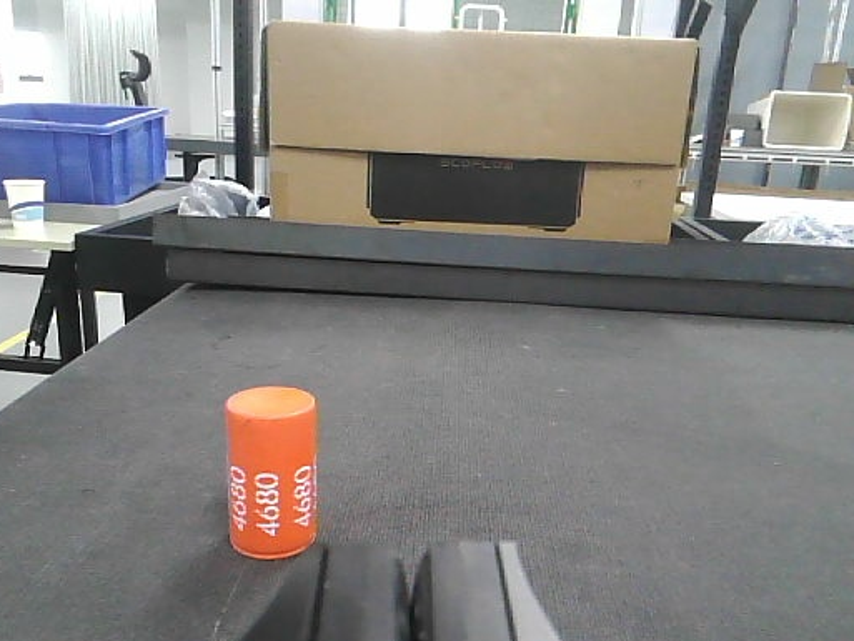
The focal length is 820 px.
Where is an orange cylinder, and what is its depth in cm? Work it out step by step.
Position in the image: (272, 472)
Edges: (271, 387), (271, 558)
Size in pixels = 558 - 387 = 171 px
Real size ≈ 8.7 cm
Depth = focal length · real size / size in pixels = 820 · 8.7 / 171 = 41.7 cm
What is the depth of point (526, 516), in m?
0.476
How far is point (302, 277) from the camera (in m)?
0.927
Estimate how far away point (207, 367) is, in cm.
69.5
